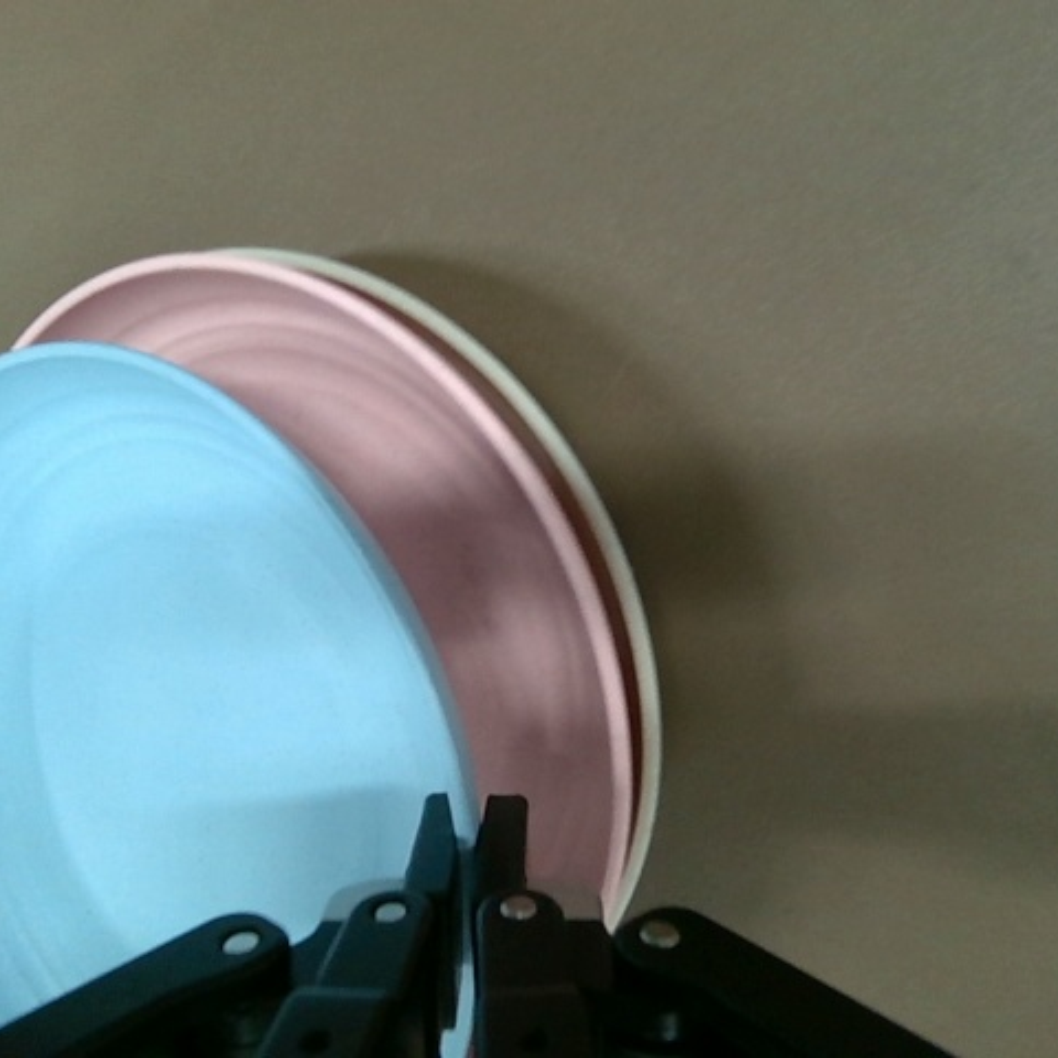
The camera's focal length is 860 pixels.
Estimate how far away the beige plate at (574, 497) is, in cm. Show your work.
Real size ~ 16.7 cm
Edges: (163, 256), (657, 771)
Size in pixels = sqrt((657 - 163)**2 + (771 - 256)**2) = 714 px
Distance = focal length * real size / size in pixels = 860 * 16.7 / 714 = 20.1 cm
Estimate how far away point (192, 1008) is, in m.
0.10
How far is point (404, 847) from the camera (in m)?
0.19
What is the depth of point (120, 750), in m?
0.23
